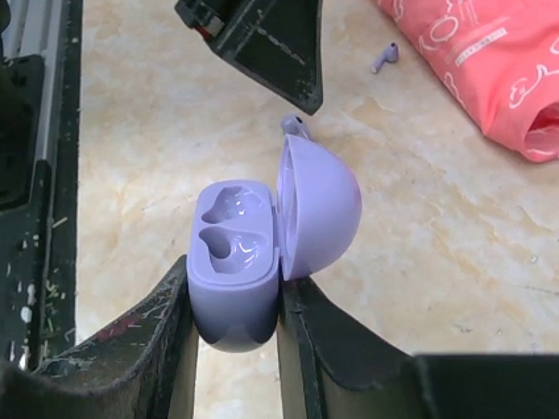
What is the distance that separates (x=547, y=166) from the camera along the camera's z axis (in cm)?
37.0

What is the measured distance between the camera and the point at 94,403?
4.7cm

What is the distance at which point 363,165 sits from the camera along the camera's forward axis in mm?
388

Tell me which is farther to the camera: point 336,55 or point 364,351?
point 336,55

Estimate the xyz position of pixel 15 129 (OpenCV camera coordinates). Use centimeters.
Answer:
(-23.1, -7.0, 43.9)

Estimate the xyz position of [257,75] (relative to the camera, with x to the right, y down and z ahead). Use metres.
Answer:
(-0.012, -0.076, 0.293)

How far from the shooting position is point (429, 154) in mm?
388

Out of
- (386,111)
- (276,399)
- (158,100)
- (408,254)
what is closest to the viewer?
(276,399)

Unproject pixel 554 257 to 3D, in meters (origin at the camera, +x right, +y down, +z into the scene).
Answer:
(0.170, 0.030, 0.327)

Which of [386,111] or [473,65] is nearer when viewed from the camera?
[473,65]

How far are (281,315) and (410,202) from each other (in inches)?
10.33

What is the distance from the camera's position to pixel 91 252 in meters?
0.362

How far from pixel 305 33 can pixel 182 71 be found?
0.723ft

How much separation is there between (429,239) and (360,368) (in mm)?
282

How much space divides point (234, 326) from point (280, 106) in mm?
344

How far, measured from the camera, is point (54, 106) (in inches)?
18.60

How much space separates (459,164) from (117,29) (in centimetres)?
37.7

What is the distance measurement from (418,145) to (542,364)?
1.230 ft

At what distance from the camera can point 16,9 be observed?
589mm

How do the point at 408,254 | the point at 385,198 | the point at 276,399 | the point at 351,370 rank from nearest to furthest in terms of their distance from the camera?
1. the point at 351,370
2. the point at 276,399
3. the point at 408,254
4. the point at 385,198

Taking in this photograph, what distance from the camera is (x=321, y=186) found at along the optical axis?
0.362 ft

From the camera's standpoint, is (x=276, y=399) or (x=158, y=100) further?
(x=158, y=100)

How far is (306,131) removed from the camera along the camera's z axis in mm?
408
